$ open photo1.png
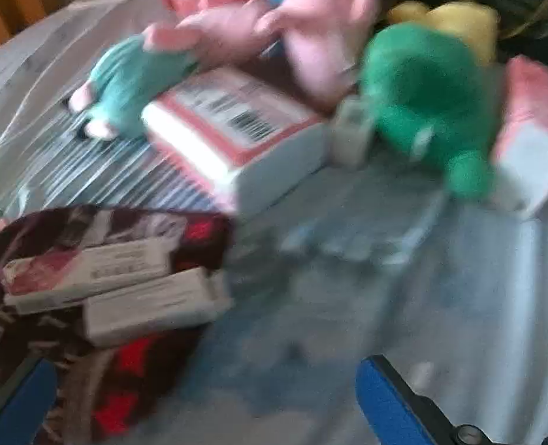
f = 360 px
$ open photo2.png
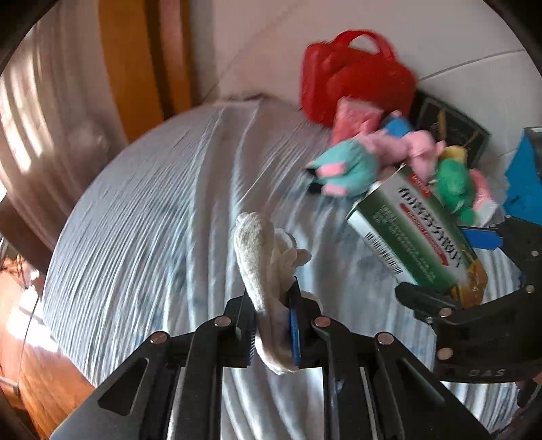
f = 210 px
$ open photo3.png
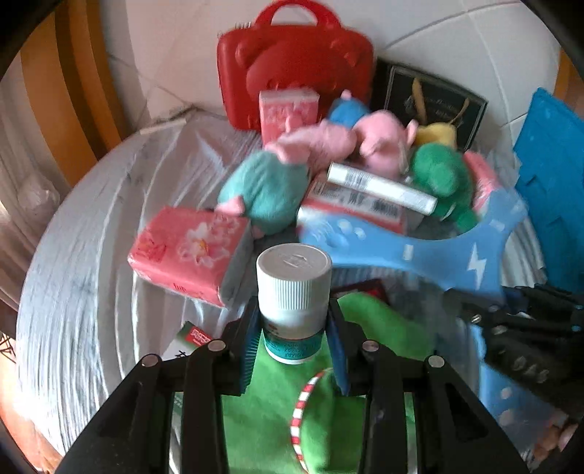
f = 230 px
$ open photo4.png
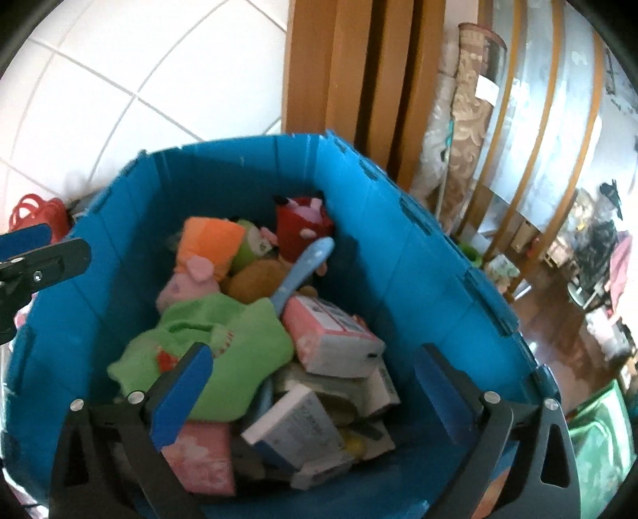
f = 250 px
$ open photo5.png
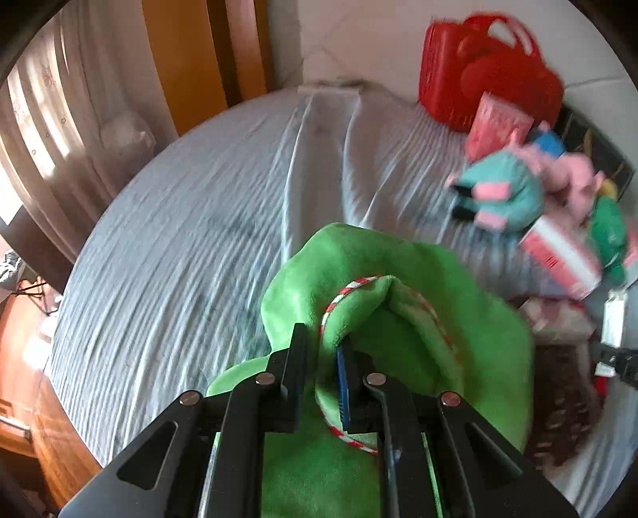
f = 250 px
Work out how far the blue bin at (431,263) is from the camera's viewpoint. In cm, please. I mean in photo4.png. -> Somewhere near 21 cm.
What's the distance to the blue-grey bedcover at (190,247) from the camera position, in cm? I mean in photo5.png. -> Somewhere near 23 cm.
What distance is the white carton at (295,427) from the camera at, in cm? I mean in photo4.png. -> Around 18 cm.
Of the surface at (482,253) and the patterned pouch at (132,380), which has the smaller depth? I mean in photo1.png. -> The patterned pouch at (132,380), it seems.
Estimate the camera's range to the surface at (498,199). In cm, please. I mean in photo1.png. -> 25 cm from the camera.
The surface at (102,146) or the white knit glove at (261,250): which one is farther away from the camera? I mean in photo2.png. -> The surface at (102,146) is further away.
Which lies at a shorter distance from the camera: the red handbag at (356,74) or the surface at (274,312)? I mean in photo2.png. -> The closer one is the surface at (274,312).
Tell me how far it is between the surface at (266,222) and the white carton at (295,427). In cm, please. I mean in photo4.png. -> Close to 45 cm.
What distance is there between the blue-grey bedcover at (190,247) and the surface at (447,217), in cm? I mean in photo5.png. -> 28 cm
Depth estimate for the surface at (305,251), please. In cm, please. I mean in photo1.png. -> I'd say 24 cm.
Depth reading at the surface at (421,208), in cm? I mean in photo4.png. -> Close to 23 cm.
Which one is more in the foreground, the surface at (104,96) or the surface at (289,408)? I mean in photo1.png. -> That would be the surface at (289,408).
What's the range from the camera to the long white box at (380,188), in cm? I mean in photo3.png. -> Approximately 22 cm.
